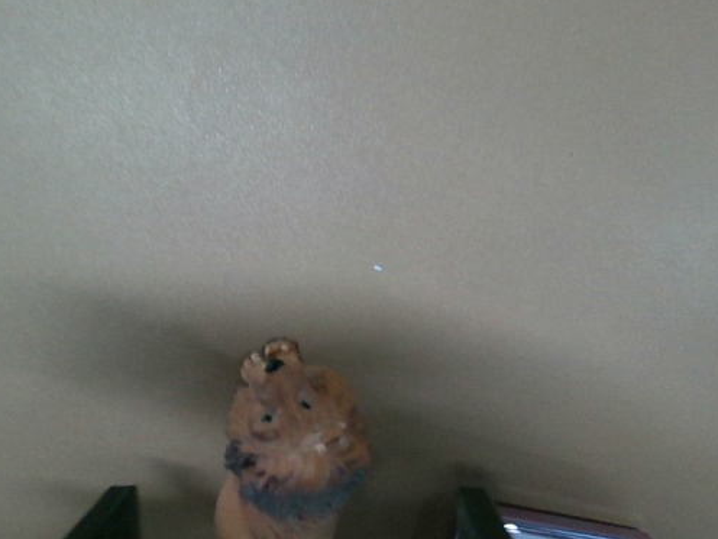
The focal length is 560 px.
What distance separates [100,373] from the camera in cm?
17.3

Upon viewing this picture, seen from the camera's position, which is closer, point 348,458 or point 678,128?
point 348,458

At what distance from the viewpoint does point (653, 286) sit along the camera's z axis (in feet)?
0.650

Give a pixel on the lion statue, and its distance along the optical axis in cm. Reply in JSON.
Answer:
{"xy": [287, 473], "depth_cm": 12.5}

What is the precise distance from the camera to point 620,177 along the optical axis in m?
0.193

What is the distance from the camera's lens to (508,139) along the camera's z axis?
0.186 meters

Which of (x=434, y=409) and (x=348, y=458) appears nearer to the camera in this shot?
(x=348, y=458)

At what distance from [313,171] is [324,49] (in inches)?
1.48

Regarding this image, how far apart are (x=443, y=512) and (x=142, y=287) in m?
0.127

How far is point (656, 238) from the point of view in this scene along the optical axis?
0.197 meters

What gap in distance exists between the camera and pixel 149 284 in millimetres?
173

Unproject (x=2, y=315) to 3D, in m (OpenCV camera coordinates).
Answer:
(-0.110, 0.014, 0.167)

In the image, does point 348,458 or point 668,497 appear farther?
point 668,497

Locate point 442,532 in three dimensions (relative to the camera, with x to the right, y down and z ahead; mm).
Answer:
(29, 92, 194)

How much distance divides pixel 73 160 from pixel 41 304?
4.6 centimetres

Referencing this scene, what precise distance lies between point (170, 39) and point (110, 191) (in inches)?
1.94

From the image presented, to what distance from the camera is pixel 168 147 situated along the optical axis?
0.561 feet

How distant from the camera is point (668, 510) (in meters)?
0.207
